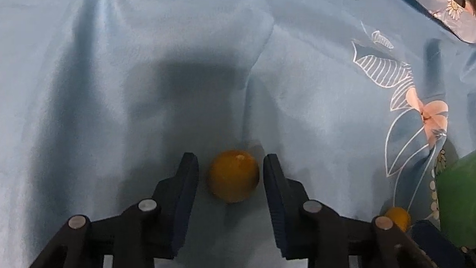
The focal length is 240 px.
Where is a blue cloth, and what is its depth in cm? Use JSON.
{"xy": [155, 20], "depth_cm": 12.2}
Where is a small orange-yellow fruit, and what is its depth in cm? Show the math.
Location: (235, 174)
Edges: (233, 149), (233, 203)
Size in the image = 203 − 149 = 54 px
Physical size ≈ 2.7 cm
Distance = focal length × physical size ÷ size in the image = 240 × 2.7 ÷ 54 = 12.0 cm
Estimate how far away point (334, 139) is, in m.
0.165
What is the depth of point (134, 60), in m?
0.121
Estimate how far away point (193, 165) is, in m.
0.108
